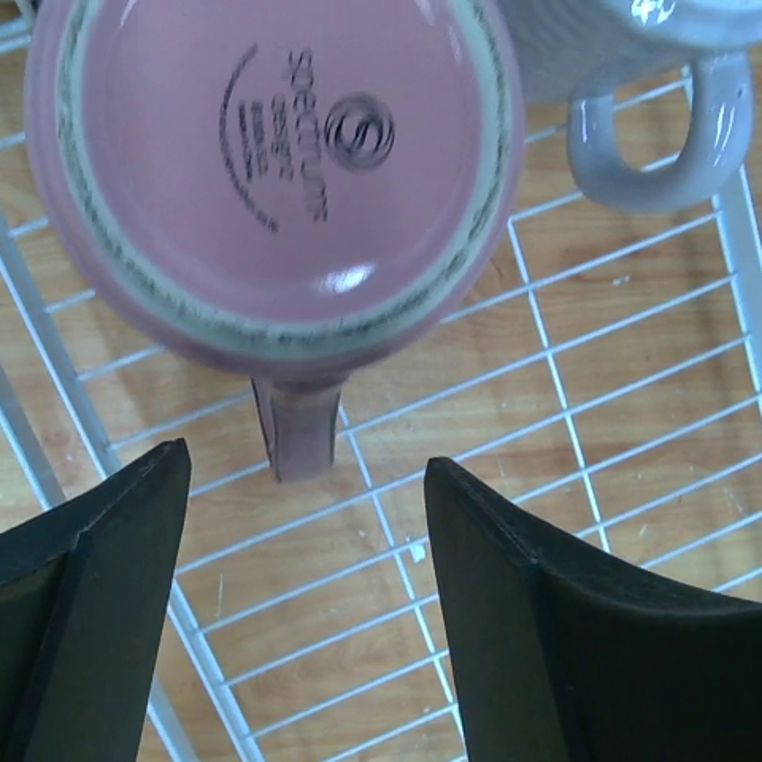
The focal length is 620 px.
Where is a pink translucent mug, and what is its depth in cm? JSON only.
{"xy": [278, 181], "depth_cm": 10.2}
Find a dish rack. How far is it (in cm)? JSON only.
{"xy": [589, 469], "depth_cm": 29.9}
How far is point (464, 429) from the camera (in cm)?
28.8
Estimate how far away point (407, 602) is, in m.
0.298
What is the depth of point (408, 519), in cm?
29.1
